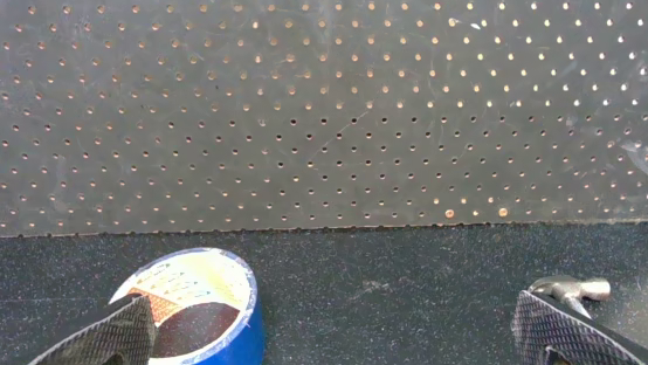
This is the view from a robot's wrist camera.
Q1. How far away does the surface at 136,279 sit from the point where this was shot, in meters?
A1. Roughly 0.244 meters.

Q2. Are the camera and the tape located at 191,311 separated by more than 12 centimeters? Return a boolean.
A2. True

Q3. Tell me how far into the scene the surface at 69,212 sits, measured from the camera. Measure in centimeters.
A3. Roughly 35.8 centimeters.

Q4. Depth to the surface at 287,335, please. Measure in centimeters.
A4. Roughly 26.6 centimeters.

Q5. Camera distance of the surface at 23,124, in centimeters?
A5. Roughly 32.7 centimeters.

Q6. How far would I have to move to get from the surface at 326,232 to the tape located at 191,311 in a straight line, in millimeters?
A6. Roughly 136 millimeters.

